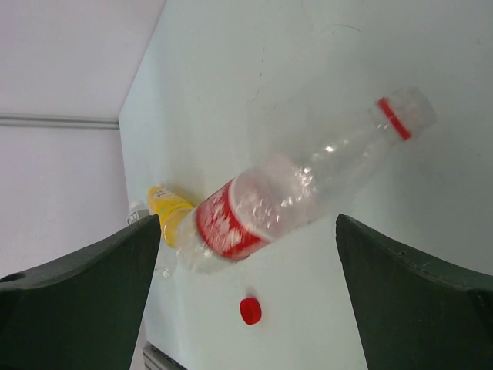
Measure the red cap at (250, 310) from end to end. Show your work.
True size: about 3.2 cm
Endpoints: (246, 298), (255, 323)
Apparent size = sqrt((255 - 246)^2 + (323 - 298)^2) = 27 px
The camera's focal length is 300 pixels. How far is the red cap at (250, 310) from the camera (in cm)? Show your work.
Depth = focal length * true size / apparent size = 300 * 3.2 / 27 = 35.6 cm
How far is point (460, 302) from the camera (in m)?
0.06
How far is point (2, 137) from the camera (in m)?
0.85
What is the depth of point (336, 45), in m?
0.25
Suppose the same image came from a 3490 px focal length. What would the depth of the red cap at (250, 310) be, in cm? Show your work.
Depth = focal length * true size / apparent size = 3490 * 3.2 / 27 = 413.6 cm
